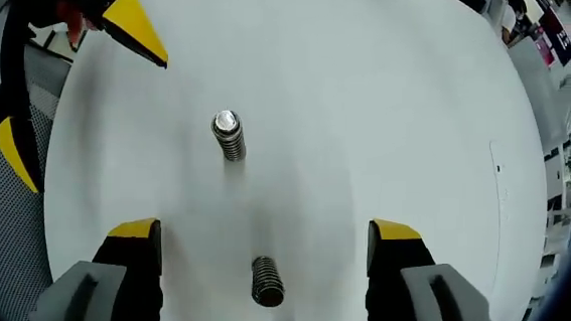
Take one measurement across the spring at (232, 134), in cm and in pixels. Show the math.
Actual size ≈ 1.4 cm
Opposite edges: (216, 138), (242, 133)
Apparent size = √((242 − 216)² + (138 − 133)²) = 26 px
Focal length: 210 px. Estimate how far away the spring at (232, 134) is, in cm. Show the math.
Depth = focal length × actual size / apparent size = 210 × 1.4 / 26 = 11.3 cm
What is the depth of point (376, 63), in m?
0.197
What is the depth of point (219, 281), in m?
0.121
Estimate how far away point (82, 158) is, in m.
0.148
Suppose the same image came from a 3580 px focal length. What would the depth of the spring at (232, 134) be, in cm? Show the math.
Depth = focal length × actual size / apparent size = 3580 × 1.4 / 26 = 192.8 cm
